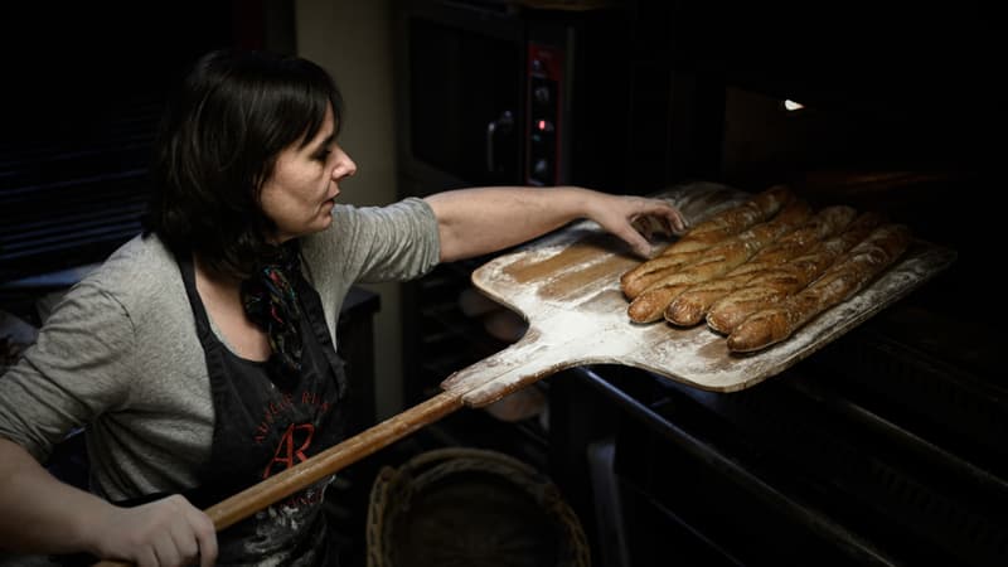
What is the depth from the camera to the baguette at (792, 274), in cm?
205.7
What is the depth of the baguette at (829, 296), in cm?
197.6
